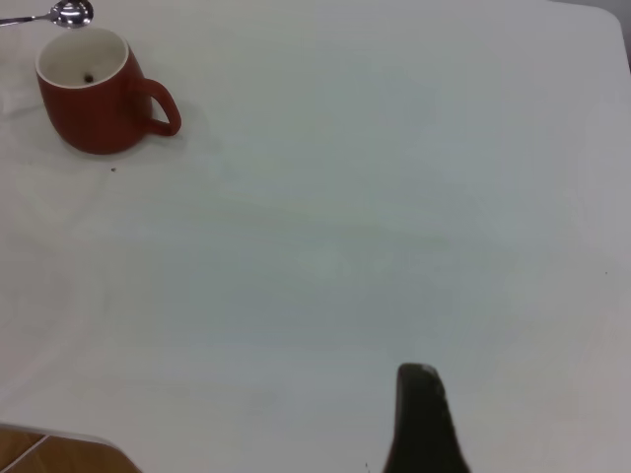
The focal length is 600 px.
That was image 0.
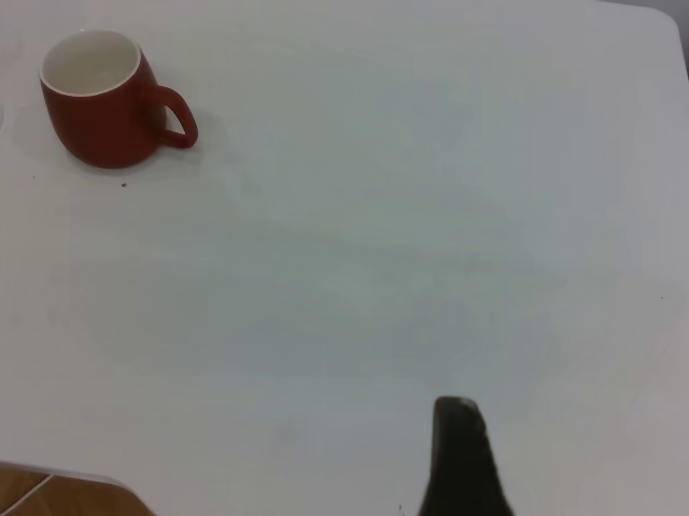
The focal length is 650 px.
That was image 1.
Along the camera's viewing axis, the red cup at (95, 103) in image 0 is 20.5 inches out.
